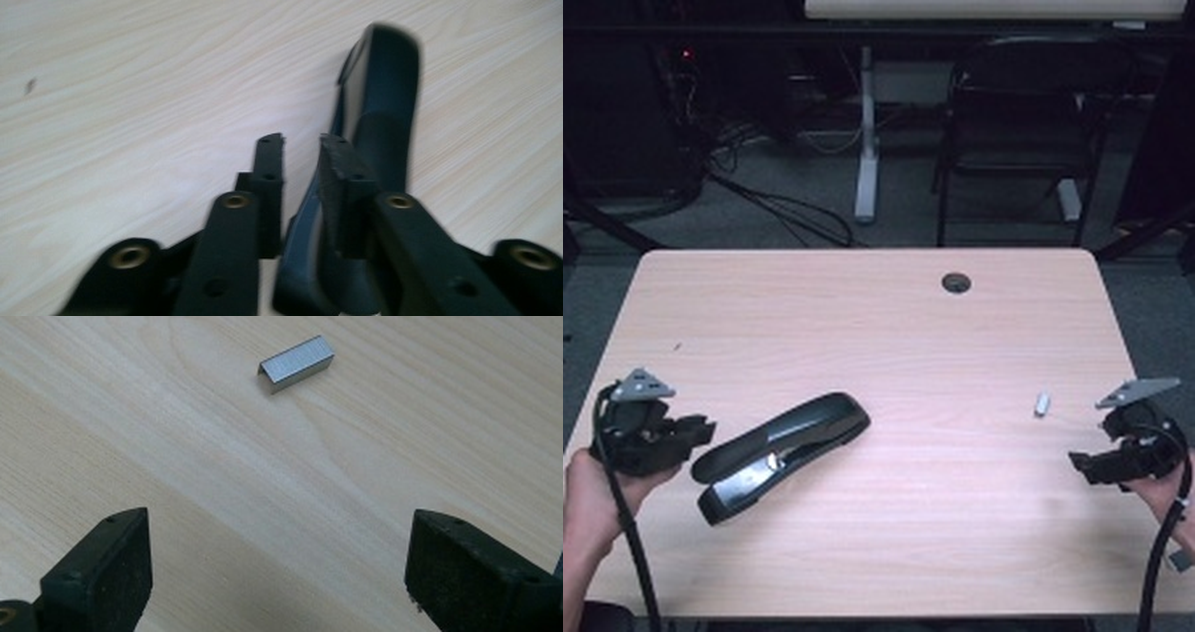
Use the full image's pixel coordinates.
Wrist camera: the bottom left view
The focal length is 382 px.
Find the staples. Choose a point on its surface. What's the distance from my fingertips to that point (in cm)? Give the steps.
Where the fingertips would meet: at (276, 538), depth: about 11.2 cm
Staples: at (297, 362), depth: about 17.4 cm
Ahead = object depth - fingertip depth = 17.4 - 11.2 = 6.2 cm
Right of the fingertips: about 1.5 cm
Down from the fingertips: about -7.6 cm
Total distance = sqrt(ahead^2 + right^2 + down^2) = sqrt(6.2^2 + 1.5^2 + (-7.6)^2) = 9.9 cm
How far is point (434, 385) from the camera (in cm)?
18.9
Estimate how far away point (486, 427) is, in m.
0.186
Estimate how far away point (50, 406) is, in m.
0.168
